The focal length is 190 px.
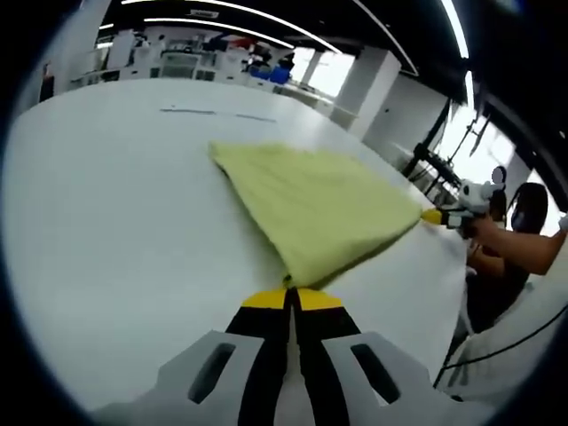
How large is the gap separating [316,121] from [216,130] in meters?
0.476

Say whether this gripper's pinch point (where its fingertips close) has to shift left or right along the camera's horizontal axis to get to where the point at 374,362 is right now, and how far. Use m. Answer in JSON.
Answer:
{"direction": "right", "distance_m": 0.033}

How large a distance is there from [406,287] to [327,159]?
269 millimetres

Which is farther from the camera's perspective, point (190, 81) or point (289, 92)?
point (289, 92)

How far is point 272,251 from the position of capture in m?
0.153

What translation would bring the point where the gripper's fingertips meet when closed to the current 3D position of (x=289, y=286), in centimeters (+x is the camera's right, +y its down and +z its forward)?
(0.1, 0.4, 0.3)

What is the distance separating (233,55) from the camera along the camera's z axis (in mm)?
1540

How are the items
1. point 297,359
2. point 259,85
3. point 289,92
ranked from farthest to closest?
point 289,92 → point 259,85 → point 297,359

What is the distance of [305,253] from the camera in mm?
150

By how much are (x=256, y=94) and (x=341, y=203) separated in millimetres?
722

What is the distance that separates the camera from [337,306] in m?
0.088

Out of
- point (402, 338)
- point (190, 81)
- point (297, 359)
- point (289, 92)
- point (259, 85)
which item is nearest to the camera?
point (297, 359)

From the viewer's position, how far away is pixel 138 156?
16.7cm

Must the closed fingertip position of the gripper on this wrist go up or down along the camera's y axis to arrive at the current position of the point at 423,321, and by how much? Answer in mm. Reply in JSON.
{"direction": "down", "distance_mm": 71}

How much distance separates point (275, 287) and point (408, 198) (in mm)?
416

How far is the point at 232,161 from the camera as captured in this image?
0.720 feet

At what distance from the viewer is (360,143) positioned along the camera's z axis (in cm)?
66.2

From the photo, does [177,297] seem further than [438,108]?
No

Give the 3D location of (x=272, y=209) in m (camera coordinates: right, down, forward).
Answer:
(-0.019, -0.001, 0.182)

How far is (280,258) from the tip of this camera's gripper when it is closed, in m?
0.028

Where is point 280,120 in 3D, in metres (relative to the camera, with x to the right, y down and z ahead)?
(-0.029, -0.246, 0.473)

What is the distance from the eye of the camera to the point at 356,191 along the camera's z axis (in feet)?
0.944

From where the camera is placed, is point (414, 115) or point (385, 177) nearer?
point (385, 177)

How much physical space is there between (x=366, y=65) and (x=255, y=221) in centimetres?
454.8

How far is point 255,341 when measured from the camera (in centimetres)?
6.0

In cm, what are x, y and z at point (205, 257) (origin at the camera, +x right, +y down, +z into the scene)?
(-6.4, 3.5, 12.7)

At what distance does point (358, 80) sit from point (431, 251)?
4.354 metres
